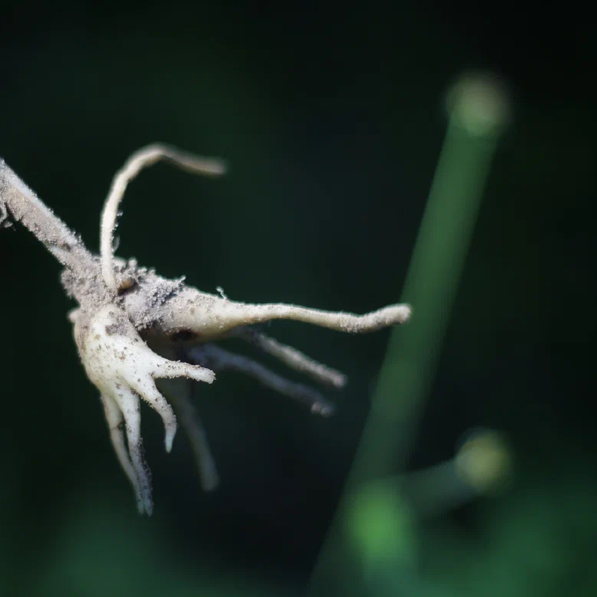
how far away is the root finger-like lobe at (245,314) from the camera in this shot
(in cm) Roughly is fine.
Looks like 18 cm.
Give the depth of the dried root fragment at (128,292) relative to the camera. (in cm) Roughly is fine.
18 cm from the camera.
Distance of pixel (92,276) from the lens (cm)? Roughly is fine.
Approximately 18 cm.
